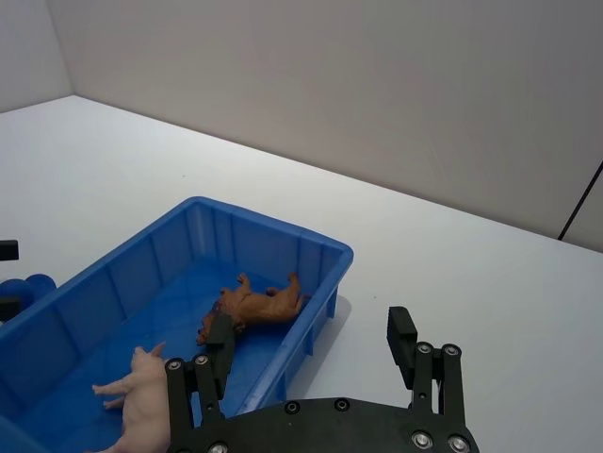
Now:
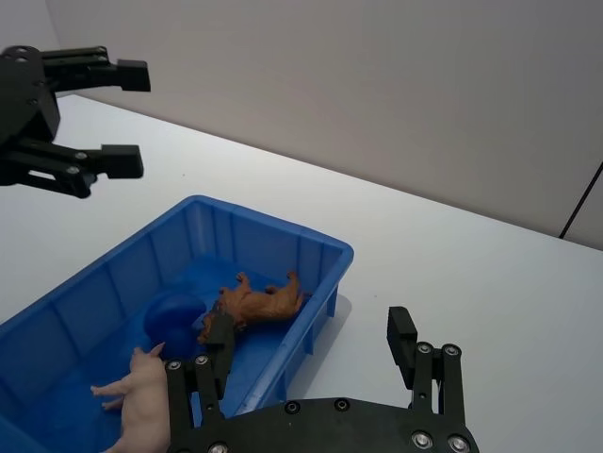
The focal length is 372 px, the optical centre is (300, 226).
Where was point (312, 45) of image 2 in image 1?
[312, 47]
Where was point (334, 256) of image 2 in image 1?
[333, 257]
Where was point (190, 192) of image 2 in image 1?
[190, 194]
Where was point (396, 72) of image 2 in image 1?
[395, 74]
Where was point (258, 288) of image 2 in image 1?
[258, 289]
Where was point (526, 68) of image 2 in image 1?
[525, 70]
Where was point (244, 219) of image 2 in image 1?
[244, 220]
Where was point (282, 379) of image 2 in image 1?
[282, 380]
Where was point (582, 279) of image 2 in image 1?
[581, 281]
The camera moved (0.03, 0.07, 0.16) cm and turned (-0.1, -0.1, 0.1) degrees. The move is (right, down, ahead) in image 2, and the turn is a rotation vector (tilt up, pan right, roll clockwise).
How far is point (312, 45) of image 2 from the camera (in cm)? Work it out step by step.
Same point in image 1: (312, 47)
Lens distortion: small
Corrected for the turn = (312, 47) rotated by (0.1, 0.1, -0.1) degrees = (312, 46)
Shift in y = 46 − 45 = 1 px, too small to triangulate
Estimated depth ≈ 51.5 cm
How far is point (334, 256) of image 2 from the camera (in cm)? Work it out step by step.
Same point in image 1: (333, 257)
Lens distortion: small
Corrected for the turn = (333, 257) rotated by (0.1, 0.1, -0.1) degrees = (334, 256)
Shift in x = 334 − 334 = 0 px, too small to triangulate
Estimated depth ≈ 32.6 cm
